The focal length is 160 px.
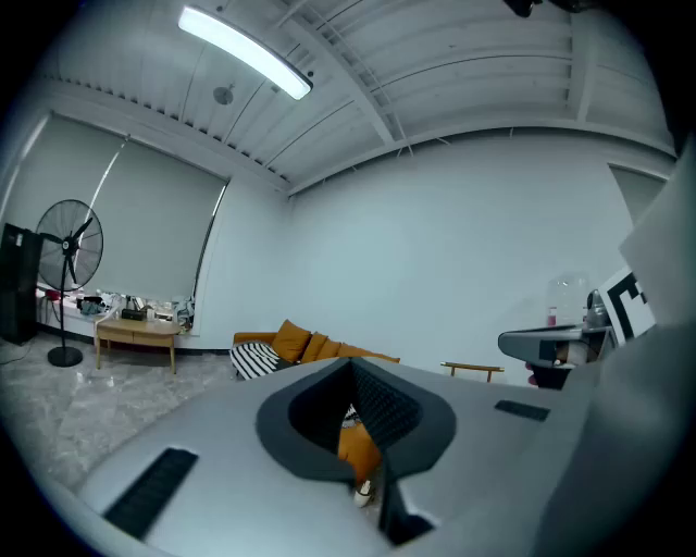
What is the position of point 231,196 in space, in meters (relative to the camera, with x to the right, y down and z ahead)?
(-1.631, -1.129, 1.866)

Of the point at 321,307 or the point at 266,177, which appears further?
the point at 266,177

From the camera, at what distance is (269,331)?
2131 millimetres

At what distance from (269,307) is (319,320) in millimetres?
1047

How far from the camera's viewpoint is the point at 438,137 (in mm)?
1169

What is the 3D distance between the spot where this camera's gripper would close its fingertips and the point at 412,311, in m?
1.17

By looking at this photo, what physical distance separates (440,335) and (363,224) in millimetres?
1199

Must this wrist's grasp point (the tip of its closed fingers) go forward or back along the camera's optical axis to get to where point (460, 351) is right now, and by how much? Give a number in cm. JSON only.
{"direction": "forward", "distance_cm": 80.7}

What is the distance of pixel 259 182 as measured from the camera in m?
2.15

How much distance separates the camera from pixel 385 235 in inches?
56.48

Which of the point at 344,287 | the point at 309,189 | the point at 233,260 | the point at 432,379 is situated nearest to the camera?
the point at 432,379

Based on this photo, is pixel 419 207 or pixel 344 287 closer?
pixel 419 207

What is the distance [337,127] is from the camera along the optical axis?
1.41 m

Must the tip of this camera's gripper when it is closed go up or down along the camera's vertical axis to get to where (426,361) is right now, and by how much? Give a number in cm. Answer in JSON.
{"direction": "down", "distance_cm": 53.9}

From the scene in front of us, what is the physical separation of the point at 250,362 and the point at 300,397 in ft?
5.34

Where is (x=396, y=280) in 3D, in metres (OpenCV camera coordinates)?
(0.378, 0.019, 1.294)

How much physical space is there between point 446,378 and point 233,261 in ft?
8.21

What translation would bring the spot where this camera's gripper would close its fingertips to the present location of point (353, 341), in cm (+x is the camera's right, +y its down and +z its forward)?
(3.4, 49.6, 127.0)

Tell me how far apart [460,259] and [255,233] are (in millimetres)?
2490

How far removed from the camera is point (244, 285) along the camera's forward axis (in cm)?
207.7

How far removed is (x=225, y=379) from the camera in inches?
54.11

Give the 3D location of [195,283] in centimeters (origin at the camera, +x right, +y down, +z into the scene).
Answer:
(-199.7, 7.3, 168.9)

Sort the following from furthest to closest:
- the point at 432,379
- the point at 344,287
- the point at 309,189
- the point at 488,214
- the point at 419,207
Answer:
the point at 309,189 → the point at 344,287 → the point at 419,207 → the point at 488,214 → the point at 432,379

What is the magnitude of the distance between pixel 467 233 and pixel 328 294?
1.33 m

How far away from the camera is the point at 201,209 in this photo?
1681 mm

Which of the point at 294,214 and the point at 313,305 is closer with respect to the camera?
the point at 313,305

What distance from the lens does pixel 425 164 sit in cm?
131.7
